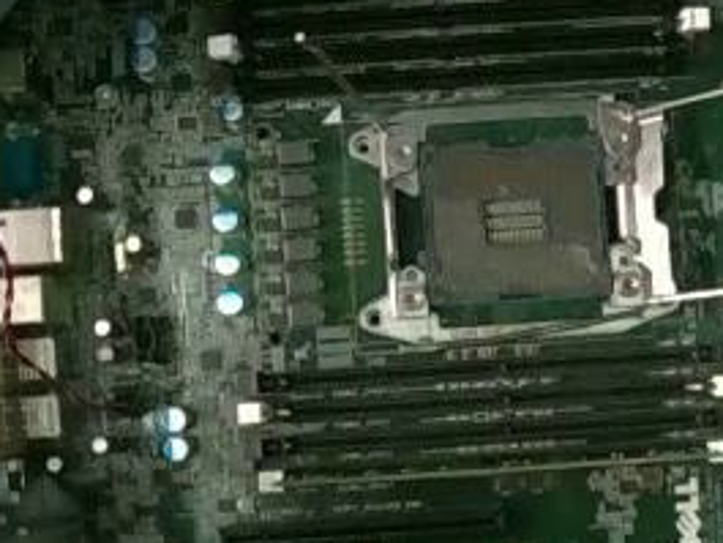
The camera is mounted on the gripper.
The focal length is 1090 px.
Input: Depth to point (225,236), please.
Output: 362mm
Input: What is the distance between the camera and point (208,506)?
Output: 354mm
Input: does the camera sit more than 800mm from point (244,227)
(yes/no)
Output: no
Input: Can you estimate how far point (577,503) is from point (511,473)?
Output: 24mm
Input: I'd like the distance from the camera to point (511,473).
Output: 347mm
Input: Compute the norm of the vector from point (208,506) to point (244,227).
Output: 92mm
